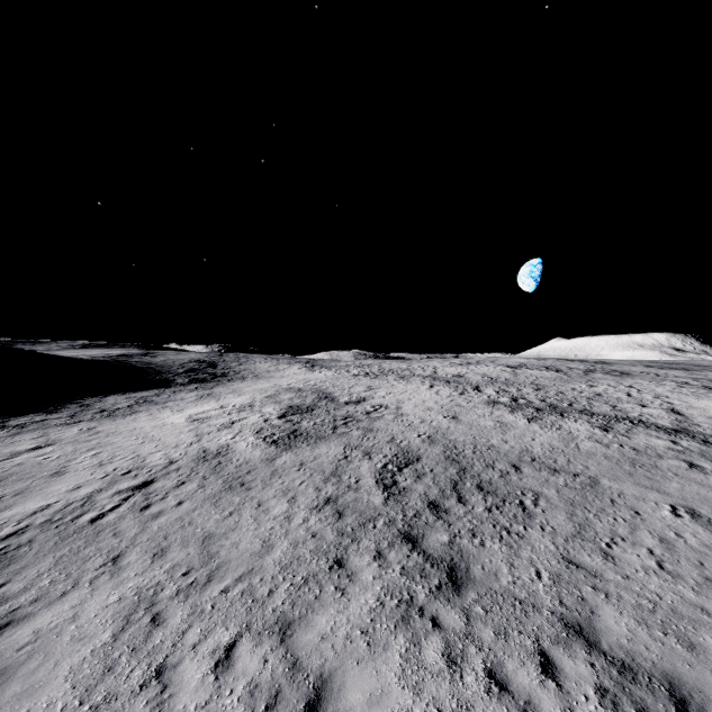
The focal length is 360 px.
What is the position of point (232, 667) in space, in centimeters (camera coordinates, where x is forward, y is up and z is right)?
(643, -561, -222)

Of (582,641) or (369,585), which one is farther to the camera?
(369,585)

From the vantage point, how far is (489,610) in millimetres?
7587

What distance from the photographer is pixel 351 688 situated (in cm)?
604

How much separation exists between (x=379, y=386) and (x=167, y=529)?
28.4 meters

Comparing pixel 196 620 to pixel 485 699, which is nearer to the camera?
pixel 485 699

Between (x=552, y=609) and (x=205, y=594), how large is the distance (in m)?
7.60

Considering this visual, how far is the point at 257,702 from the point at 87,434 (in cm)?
2146

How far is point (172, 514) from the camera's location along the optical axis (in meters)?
11.5

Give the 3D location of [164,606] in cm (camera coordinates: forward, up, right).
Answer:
(779, -548, -416)

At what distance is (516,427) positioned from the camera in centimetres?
2028

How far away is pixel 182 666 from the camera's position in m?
6.46

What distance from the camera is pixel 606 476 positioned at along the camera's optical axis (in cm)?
1373

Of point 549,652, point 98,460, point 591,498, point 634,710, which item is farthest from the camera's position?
point 98,460

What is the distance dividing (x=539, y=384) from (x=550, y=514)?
27.9 metres

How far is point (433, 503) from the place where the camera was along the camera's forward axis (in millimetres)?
12022

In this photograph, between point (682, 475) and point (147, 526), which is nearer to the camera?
point (147, 526)

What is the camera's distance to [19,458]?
17.2 m

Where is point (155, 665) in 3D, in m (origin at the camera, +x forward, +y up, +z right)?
(6.49, -5.62, -3.63)

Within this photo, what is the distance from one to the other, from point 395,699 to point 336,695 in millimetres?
963

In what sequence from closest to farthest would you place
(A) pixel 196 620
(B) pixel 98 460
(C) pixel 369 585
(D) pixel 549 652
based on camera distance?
(D) pixel 549 652
(A) pixel 196 620
(C) pixel 369 585
(B) pixel 98 460

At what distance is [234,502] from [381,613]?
6.69m

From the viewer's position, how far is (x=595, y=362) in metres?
63.6
